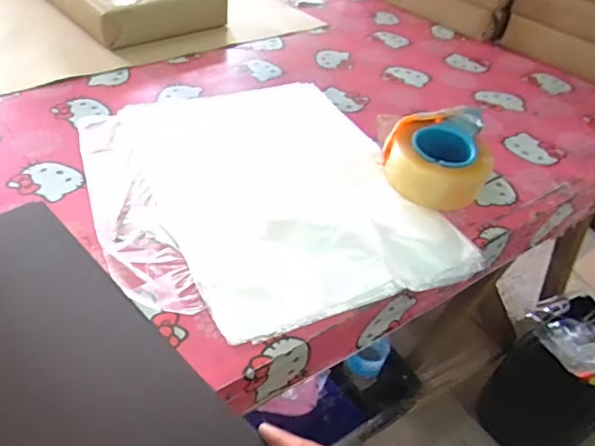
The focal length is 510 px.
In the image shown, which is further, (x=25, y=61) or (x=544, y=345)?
(x=544, y=345)

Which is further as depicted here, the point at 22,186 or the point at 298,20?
the point at 298,20

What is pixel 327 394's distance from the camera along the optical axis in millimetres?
1028

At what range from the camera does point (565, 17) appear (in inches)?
39.77

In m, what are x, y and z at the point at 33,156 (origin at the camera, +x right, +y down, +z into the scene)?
(-0.344, -0.087, 0.634)

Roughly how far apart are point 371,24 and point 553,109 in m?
0.423

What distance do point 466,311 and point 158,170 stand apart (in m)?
0.870

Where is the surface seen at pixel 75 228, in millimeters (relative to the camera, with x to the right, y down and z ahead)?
(-249, 6, 549)

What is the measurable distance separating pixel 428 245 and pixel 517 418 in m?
1.050

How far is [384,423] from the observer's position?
109.5 cm

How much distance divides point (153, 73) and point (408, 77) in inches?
17.50

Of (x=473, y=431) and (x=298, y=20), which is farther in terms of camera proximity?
(x=473, y=431)

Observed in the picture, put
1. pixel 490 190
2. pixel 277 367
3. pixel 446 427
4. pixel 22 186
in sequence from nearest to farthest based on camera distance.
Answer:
pixel 277 367 < pixel 22 186 < pixel 490 190 < pixel 446 427

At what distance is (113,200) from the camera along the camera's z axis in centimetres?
59.1

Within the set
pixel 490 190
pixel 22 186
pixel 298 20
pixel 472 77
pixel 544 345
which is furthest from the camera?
pixel 544 345

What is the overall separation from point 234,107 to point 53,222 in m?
0.368

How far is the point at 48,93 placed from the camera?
0.752 m

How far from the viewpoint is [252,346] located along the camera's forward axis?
47.4 cm

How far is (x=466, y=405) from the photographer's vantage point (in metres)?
1.407

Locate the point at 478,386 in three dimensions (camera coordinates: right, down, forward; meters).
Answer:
(0.471, 0.435, 1.405)

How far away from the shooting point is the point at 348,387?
1.074 m

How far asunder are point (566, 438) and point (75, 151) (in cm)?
136.9

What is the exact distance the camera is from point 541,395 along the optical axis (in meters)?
1.354
